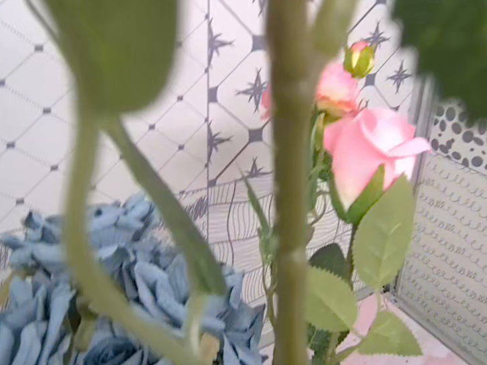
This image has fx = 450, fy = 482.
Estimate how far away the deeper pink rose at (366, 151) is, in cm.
23.3
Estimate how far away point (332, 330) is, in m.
0.239
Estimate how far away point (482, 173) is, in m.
0.712
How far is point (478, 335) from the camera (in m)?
0.770
